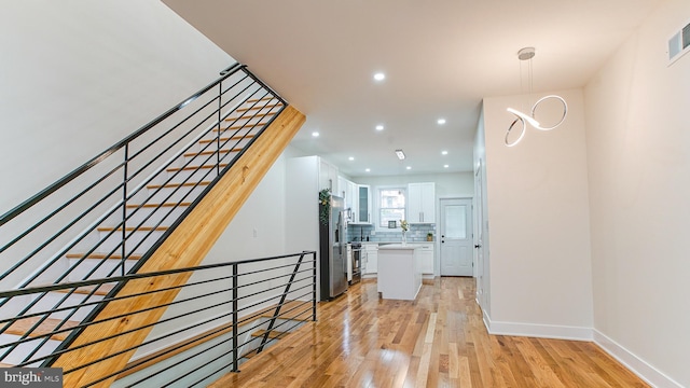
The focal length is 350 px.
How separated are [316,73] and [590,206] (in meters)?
3.36

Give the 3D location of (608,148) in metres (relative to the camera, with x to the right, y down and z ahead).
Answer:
(2.59, -0.45, 3.40)

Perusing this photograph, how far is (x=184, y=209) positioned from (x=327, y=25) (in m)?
2.00

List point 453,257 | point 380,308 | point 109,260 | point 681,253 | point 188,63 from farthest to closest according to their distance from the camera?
point 453,257 → point 380,308 → point 188,63 → point 109,260 → point 681,253

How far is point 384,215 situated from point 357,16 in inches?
310

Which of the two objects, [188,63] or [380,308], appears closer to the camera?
[188,63]

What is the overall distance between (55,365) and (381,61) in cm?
333

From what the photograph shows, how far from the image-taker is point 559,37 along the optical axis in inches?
115

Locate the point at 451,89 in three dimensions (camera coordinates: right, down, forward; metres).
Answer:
(1.24, -1.21, 4.04)

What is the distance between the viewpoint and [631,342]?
3.00 meters

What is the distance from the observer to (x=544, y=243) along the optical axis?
13.1 feet

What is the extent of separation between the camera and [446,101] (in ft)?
14.5

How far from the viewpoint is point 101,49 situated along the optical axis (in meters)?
3.36

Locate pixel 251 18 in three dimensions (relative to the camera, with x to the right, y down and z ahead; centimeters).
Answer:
(-73, -137, 270)

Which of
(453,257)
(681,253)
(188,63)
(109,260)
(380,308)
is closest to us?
(681,253)

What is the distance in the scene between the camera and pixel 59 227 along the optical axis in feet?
9.95

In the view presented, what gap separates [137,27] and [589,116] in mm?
5059

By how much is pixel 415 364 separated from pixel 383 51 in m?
2.90

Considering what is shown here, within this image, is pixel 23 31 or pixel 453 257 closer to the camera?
pixel 23 31

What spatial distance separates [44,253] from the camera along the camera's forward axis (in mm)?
2926

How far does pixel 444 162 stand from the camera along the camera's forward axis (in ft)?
26.8

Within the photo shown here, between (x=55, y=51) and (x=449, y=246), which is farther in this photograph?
(x=449, y=246)

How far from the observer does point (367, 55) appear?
327cm
